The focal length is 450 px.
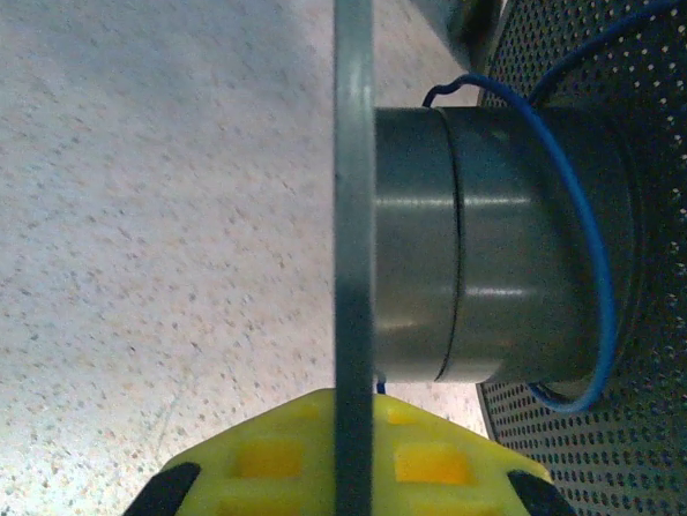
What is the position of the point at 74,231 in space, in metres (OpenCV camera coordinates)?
(-0.154, -0.015, 0.257)

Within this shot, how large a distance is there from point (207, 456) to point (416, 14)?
0.270m

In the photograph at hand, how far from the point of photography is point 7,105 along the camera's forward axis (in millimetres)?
258

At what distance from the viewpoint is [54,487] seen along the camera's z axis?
0.828ft

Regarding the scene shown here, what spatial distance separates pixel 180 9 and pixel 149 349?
0.198 m

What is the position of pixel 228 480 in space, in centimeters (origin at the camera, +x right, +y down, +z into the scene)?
(-1.6, 3.1, 6.2)

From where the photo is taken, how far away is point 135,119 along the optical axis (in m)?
0.259

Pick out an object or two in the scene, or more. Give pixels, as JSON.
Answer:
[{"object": "grey plastic spool", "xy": [497, 244]}]

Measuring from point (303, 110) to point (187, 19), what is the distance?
0.285 feet

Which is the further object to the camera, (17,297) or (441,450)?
(17,297)

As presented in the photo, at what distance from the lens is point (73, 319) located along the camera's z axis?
0.255 meters

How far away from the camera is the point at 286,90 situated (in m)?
0.261

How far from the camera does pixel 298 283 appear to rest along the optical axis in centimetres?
25.8

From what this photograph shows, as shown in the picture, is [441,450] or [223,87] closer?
[441,450]

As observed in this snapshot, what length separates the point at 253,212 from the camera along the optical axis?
0.259 meters

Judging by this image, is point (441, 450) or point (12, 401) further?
point (12, 401)

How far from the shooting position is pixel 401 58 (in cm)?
26.3

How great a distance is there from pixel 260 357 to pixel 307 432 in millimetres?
189
